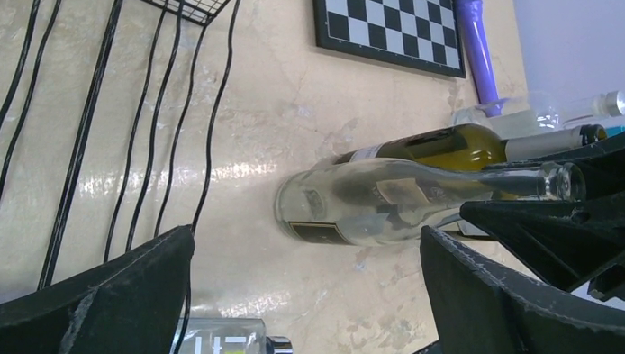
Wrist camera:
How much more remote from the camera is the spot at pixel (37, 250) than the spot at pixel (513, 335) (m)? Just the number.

0.243

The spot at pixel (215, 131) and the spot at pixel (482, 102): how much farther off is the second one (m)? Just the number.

0.296

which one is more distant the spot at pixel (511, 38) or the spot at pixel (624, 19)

spot at pixel (511, 38)

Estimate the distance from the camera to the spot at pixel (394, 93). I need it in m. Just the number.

0.586

